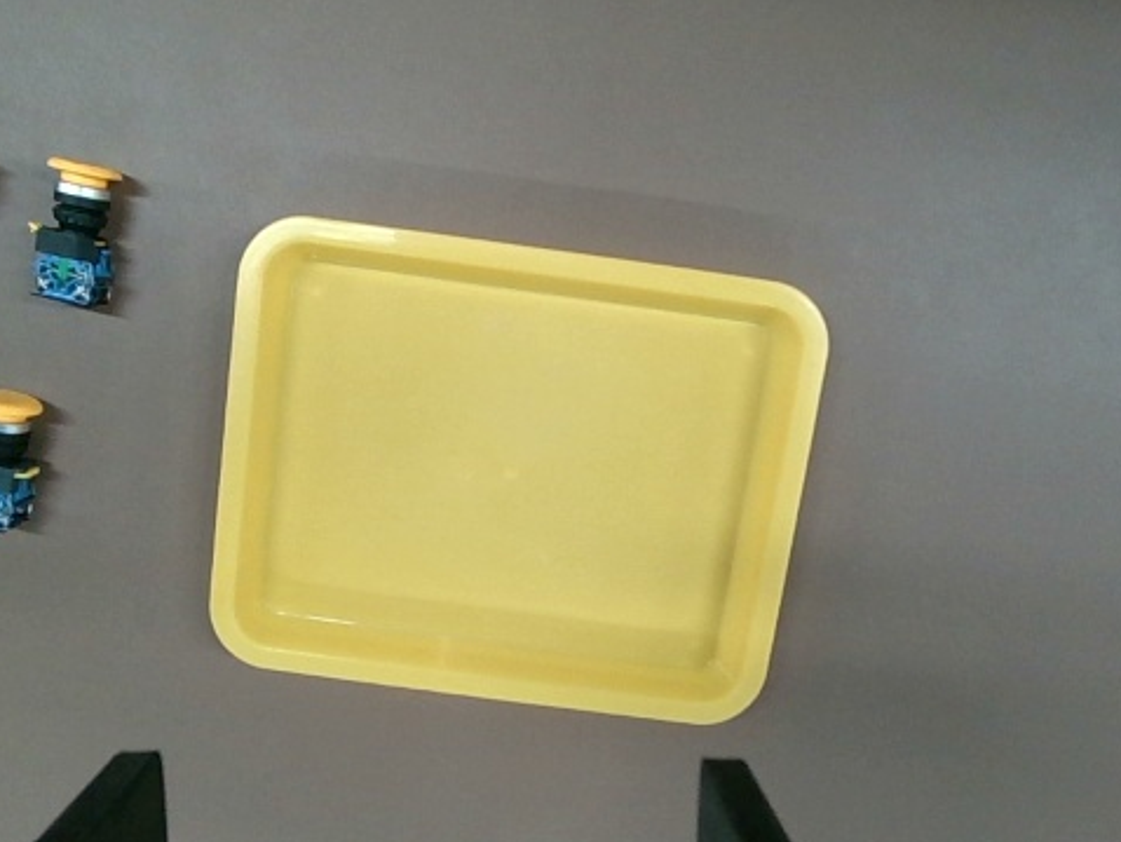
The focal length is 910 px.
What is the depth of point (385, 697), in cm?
57.3
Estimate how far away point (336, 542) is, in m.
0.557
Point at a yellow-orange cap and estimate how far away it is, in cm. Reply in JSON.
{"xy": [15, 409], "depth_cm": 52.3}
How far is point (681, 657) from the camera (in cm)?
56.7
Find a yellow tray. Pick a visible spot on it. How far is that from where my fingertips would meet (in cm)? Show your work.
Where the fingertips would meet: pixel (443, 779), depth ≈ 16.4 cm
Yellow tray: pixel (514, 463), depth ≈ 54.8 cm
Ahead = object depth - fingertip depth = 54.8 - 16.4 = 38.4 cm
Right of the fingertips ≈ 1.8 cm
Down from the fingertips ≈ -5.1 cm
Distance = √(ahead² + right² + down²) = √(38.4² + 1.8² + (-5.1)²) = 38.8 cm
